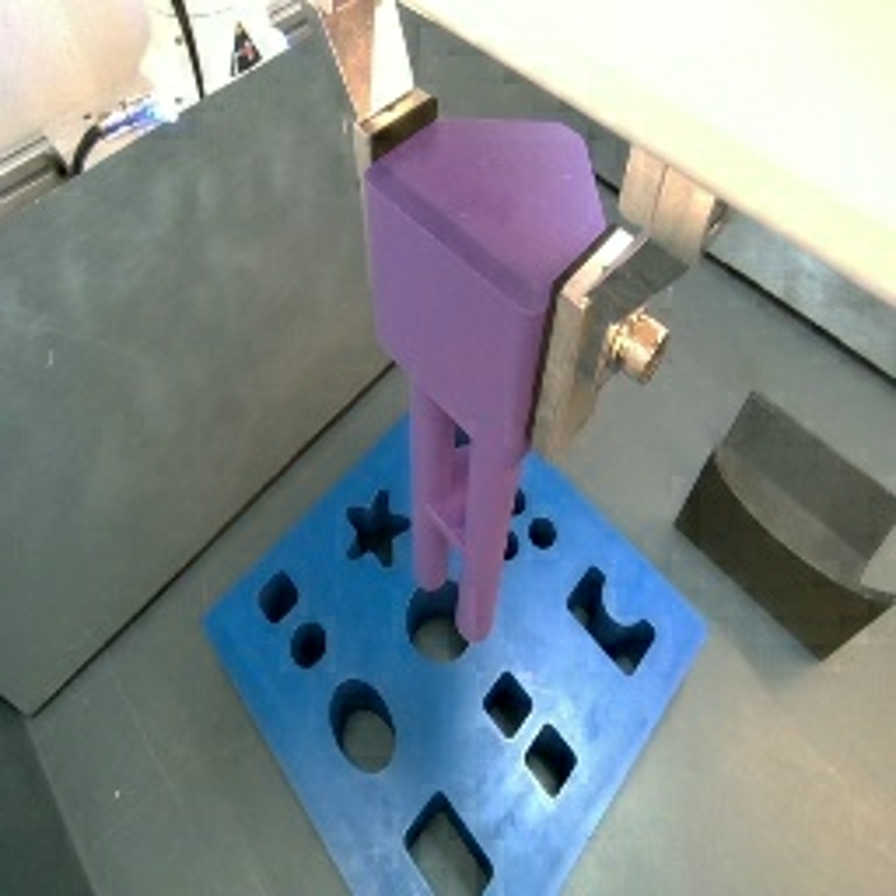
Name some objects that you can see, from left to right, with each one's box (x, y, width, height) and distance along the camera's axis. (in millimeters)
- blue board with holes: [206, 424, 498, 472], 303 mm
- dark gray curved block: [676, 396, 220, 262], 408 mm

